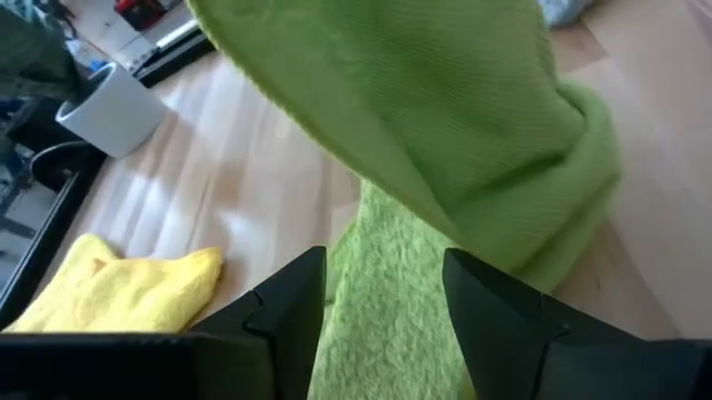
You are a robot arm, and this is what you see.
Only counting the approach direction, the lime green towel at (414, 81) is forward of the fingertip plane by 22 mm.
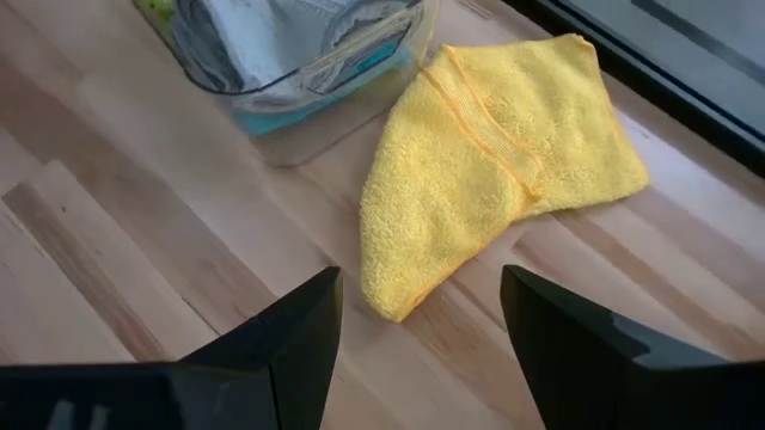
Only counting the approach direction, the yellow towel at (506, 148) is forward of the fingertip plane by 194 mm.
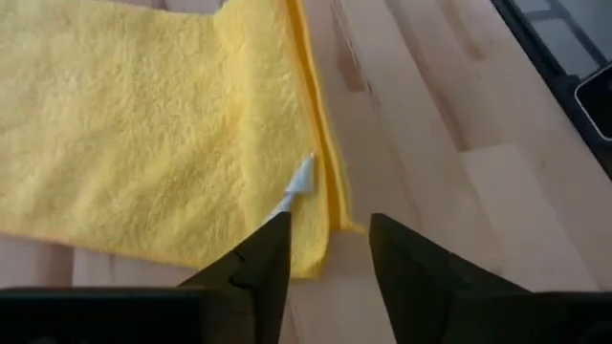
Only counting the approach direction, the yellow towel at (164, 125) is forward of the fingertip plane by 89 mm.
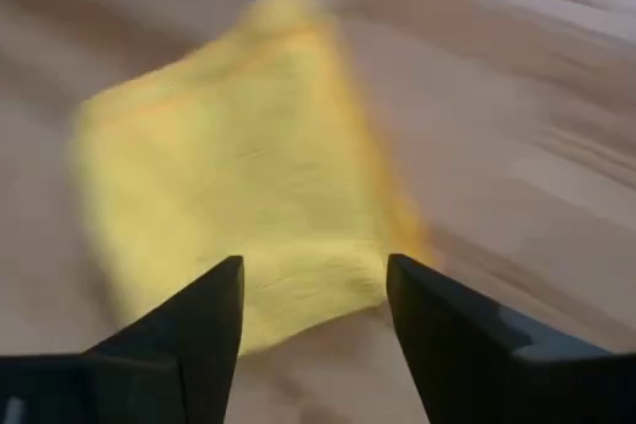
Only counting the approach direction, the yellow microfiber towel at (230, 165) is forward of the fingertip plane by 111 mm.
